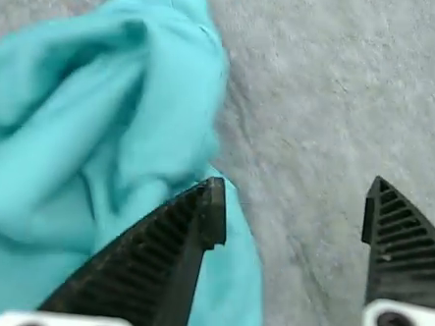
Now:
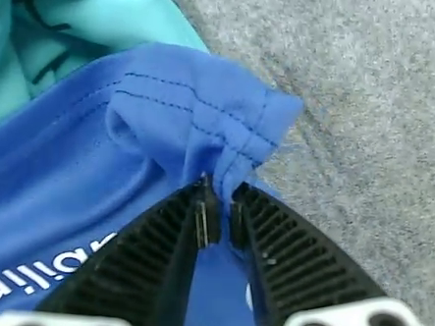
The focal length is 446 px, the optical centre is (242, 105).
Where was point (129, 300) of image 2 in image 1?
on the gripper
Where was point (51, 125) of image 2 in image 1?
hidden
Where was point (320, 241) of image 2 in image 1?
on the gripper
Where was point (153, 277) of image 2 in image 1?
on the gripper
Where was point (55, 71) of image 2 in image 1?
hidden
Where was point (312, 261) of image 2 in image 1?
on the gripper
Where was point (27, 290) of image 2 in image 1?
out of view
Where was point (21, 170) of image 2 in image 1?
hidden
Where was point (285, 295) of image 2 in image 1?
on the gripper
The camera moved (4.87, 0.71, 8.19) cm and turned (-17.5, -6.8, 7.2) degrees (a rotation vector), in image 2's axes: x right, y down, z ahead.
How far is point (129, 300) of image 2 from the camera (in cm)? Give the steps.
Same point in image 1: it moves with the camera, so can't triangulate
Depth by eye ≈ 8.2 cm
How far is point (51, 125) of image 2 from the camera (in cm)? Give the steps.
Same point in image 1: hidden, so can't triangulate
Depth by eye ≈ 14.6 cm
